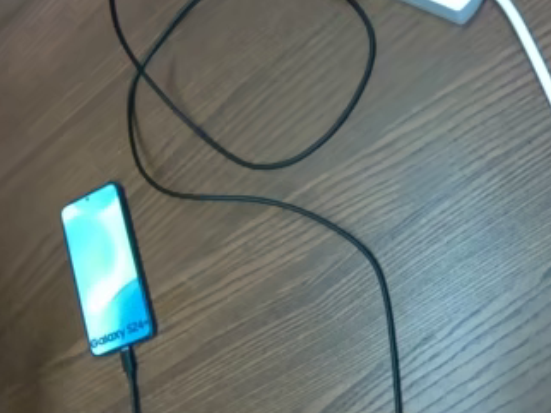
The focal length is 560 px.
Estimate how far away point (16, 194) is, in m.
0.593
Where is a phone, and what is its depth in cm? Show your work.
Location: (110, 281)
Edges: (88, 193), (125, 346)
Span in the image = sqrt((125 - 88)^2 + (346 - 193)^2) = 157 px
Physical span ≈ 15.8 cm
Distance = focal length * physical span / span in the image = 560 * 15.8 / 157 = 56.4 cm
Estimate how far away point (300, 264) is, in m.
0.475
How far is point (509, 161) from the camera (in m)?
0.425
